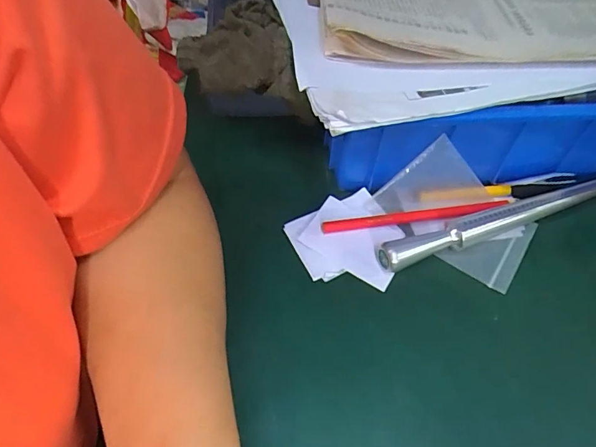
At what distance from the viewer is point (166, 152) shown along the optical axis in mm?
248

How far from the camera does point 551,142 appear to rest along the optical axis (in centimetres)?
33.1

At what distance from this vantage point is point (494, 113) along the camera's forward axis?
0.976 ft

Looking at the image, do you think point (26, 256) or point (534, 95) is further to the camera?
point (534, 95)

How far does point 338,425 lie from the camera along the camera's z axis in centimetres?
25.3

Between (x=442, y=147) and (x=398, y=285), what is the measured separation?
0.362ft

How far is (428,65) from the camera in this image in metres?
0.307

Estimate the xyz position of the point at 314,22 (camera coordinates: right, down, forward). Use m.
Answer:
(0.016, -0.189, 0.404)

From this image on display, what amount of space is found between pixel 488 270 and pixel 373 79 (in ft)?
0.539

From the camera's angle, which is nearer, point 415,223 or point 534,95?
point 534,95

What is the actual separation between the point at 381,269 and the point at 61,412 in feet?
0.681

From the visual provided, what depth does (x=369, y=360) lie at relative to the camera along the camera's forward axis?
0.907 feet

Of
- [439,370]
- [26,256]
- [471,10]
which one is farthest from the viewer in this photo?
[471,10]

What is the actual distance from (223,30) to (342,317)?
0.240m

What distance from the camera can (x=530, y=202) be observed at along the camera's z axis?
1.104 feet

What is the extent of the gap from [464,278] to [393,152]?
0.348ft

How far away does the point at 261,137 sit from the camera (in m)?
0.402

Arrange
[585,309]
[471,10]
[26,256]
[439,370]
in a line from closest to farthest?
[26,256] → [439,370] → [585,309] → [471,10]

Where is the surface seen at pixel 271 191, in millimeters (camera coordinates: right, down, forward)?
(-23, -28, 379)

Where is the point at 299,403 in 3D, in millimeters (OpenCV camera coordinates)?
(1, 109, 259)

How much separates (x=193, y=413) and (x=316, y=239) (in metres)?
0.162

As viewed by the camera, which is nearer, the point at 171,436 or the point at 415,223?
the point at 171,436

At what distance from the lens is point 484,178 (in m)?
0.361
